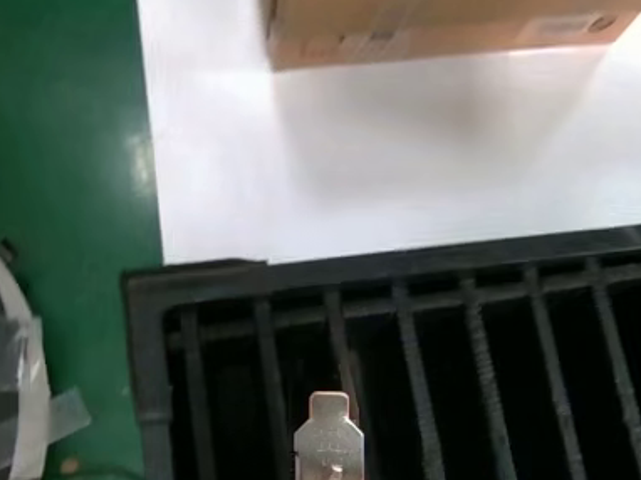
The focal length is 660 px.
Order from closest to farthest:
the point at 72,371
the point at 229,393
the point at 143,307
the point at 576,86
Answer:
the point at 143,307
the point at 229,393
the point at 576,86
the point at 72,371

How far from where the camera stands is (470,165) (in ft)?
1.776

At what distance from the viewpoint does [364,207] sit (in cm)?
51.8

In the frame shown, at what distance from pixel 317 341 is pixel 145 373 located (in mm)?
118

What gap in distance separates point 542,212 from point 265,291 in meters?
0.293

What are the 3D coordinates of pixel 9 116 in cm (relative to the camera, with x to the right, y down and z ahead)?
(-63.0, -24.9, 131.8)

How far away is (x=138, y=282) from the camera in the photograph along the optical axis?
1.043 ft

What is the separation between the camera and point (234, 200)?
0.506 m

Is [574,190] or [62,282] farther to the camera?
[62,282]

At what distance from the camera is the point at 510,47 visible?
0.574m

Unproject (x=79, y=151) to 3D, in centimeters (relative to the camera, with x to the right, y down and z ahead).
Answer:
(-48.3, -17.6, 131.2)

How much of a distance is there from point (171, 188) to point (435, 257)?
0.232 m

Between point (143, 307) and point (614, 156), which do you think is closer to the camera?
point (143, 307)

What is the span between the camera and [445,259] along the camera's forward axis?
1.174ft

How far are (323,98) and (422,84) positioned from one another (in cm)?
8.4

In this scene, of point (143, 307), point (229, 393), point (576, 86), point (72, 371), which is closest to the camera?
point (143, 307)

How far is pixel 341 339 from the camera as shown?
34.8cm

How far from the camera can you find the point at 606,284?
1.271ft

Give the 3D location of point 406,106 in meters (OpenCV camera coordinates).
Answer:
(0.070, -0.108, 0.550)

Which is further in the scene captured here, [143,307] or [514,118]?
[514,118]

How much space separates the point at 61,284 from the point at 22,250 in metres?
0.102

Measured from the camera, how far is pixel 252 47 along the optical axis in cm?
54.9

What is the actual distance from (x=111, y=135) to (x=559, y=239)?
1.133m
